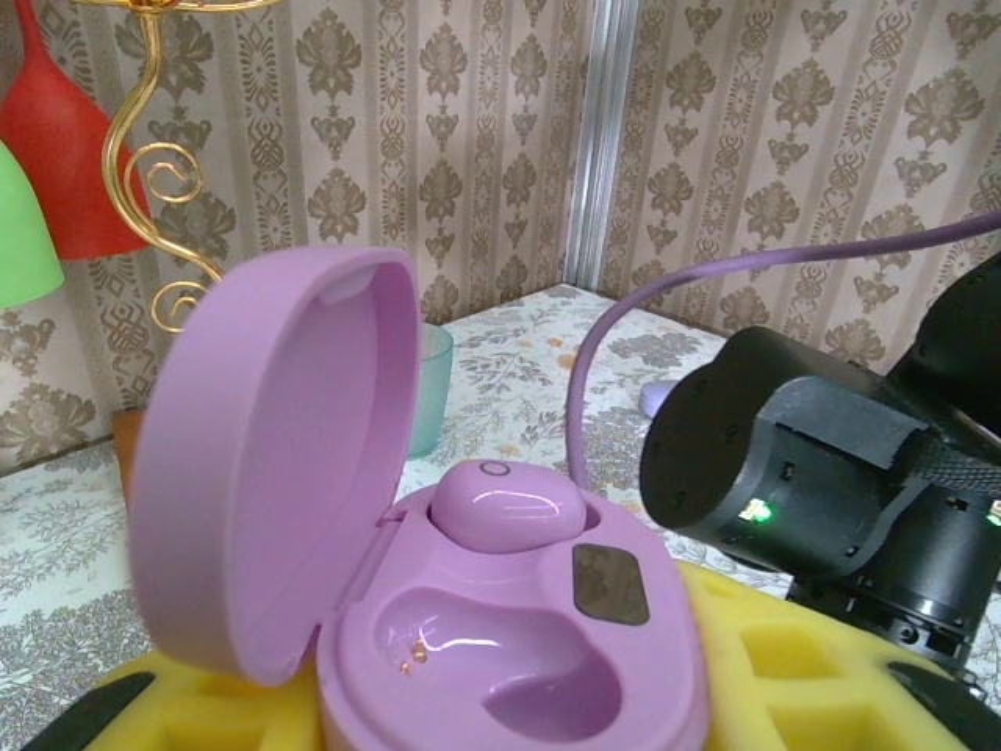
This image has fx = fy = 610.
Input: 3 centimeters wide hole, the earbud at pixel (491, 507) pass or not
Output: yes
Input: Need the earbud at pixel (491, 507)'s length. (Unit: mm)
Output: 21 millimeters
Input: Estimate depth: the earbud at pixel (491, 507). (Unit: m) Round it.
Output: 0.08 meters
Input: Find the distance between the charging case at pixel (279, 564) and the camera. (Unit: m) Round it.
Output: 0.06 meters
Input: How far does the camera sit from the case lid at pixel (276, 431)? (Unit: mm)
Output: 64 millimeters
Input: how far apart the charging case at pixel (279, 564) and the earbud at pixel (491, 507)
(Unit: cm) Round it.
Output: 3 centimeters
